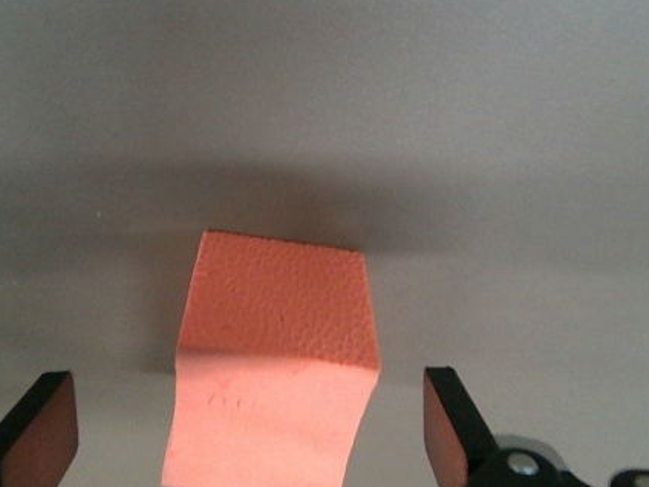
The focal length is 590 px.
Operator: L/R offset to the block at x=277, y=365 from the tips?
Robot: Right by 0.007 m
